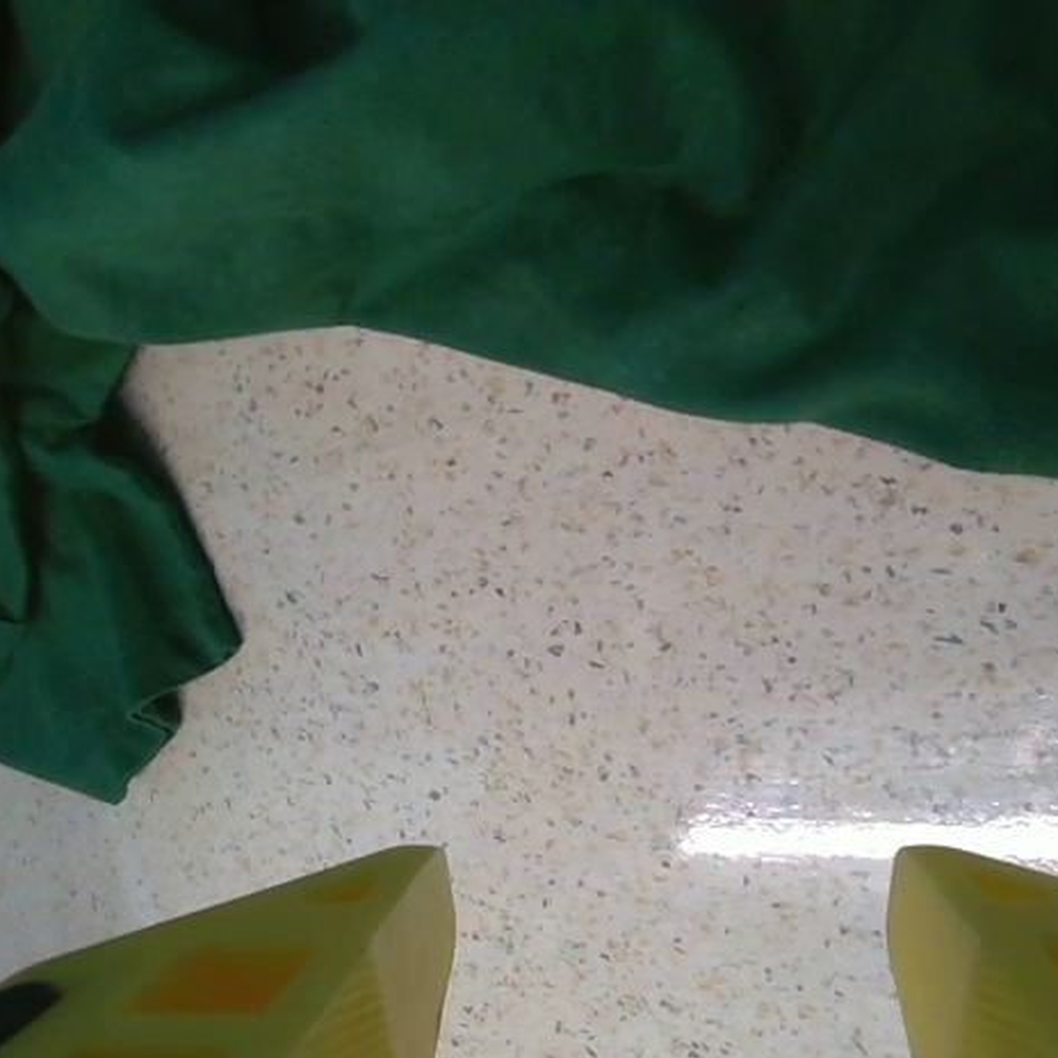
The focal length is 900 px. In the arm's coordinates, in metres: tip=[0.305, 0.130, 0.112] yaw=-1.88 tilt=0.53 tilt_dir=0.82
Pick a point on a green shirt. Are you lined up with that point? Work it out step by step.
Green shirt: pixel (678, 206)
Where the gripper would land: (905, 619)
Offset right in the picture ≈ -0.043 m
Offset up in the picture ≈ 0.080 m
Picture right, in the arm's axes = (cos(yaw), sin(yaw)) = (cos(-1.88), sin(-1.88)) = (-0.304, -0.953)
Picture up, in the arm's axes = (-sin(yaw), cos(yaw)) = (0.953, -0.304)
Move = offset right × picture right + offset up × picture up = -0.043 × (-0.304, -0.953) + 0.080 × (0.953, -0.304) = (0.089, 0.017) m
Goal = tip + move = (0.305, 0.130) + (0.089, 0.017) = (0.394, 0.147) m
Length of the move = √(0.089² + 0.017²) = 0.091 m
Lined up (within 0.02 m)? 0.091 ≥ 0.02, so no
